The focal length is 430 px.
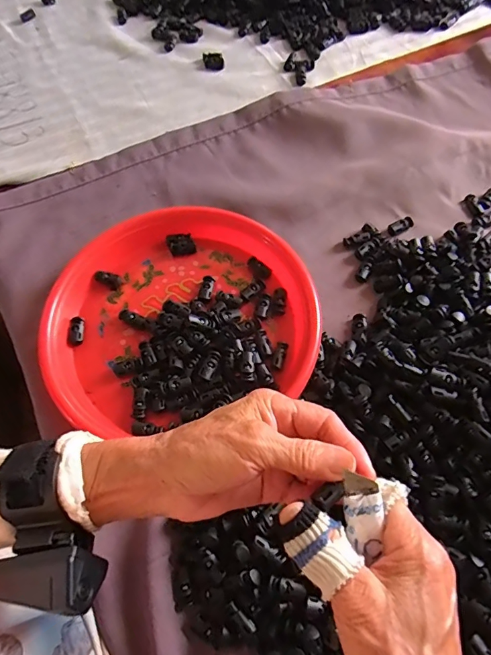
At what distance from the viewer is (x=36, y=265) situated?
46.4 centimetres

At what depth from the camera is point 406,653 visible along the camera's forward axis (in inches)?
7.27

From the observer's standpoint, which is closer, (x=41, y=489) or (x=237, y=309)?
(x=41, y=489)

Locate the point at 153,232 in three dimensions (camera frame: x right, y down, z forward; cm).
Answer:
(-9.8, -10.2, 45.8)

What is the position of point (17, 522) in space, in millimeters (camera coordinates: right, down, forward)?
(-135, 115, 252)

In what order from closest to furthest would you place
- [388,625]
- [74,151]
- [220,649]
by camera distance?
[388,625]
[220,649]
[74,151]

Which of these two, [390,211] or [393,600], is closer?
[393,600]

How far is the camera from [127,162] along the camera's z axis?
0.519m

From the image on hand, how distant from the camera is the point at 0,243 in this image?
0.470 meters

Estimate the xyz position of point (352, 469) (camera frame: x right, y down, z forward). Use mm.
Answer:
(57, 75, 225)

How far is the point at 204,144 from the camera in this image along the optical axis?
20.96 inches

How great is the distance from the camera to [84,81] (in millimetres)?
596

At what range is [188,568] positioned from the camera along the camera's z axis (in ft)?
1.079

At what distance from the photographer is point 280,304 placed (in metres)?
0.424

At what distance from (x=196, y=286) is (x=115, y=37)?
455 mm

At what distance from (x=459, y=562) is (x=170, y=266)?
14.20 inches

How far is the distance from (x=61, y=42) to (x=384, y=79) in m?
0.473

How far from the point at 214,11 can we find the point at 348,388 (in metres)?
0.602

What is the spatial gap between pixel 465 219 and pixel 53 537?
0.480m

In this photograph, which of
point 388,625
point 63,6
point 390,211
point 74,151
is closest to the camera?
point 388,625

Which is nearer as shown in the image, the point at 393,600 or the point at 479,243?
the point at 393,600

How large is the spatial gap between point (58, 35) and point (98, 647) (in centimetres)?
77.3

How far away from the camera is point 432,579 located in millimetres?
201
